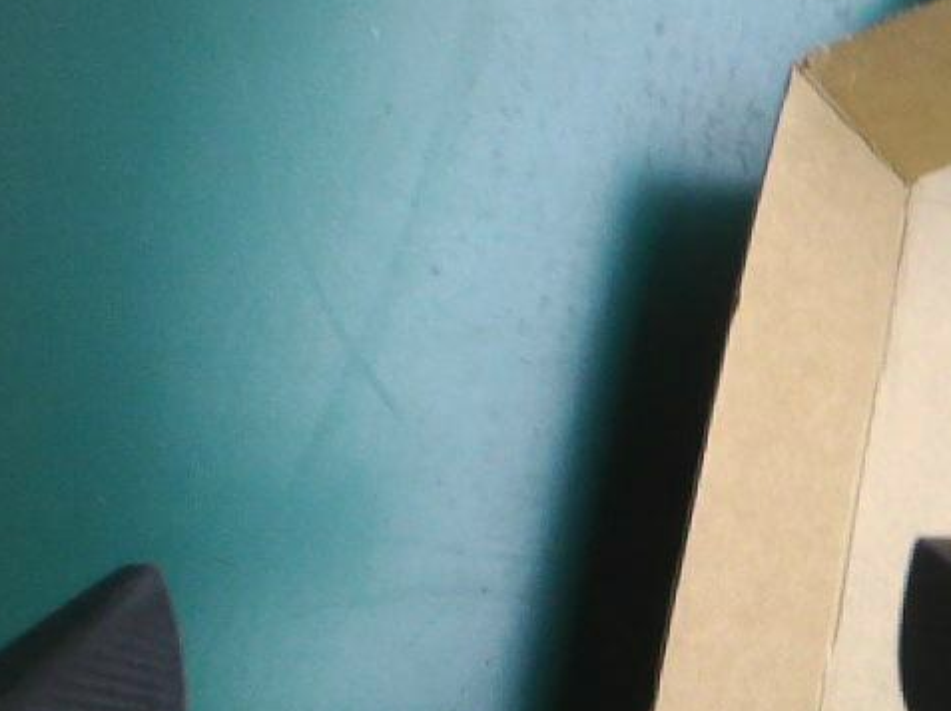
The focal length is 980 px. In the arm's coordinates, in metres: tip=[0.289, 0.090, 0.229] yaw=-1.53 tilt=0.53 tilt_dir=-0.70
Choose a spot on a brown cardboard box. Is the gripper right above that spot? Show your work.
Brown cardboard box: pixel (942, 373)
Going straight down, the gripper lands at: (316, 498)
Offset right in the picture ≈ 0.216 m
Offset up in the picture ≈ 0.029 m
Picture right, in the arm's axes = (cos(yaw), sin(yaw)) = (cos(-1.53), sin(-1.53)) = (0.041, -0.999)
Picture up, in the arm's axes = (-sin(yaw), cos(yaw)) = (0.999, 0.041)
Move = offset right × picture right + offset up × picture up = 0.216 × (0.041, -0.999) + 0.029 × (0.999, 0.041) = (0.038, -0.215) m
New position = tip + move = (0.289, 0.090) + (0.038, -0.215) = (0.327, -0.125) m
Length of the move = √(0.038² + (-0.215)²) = 0.218 m
Lined up (within 0.02 m)? 0.218 ≥ 0.02, so no
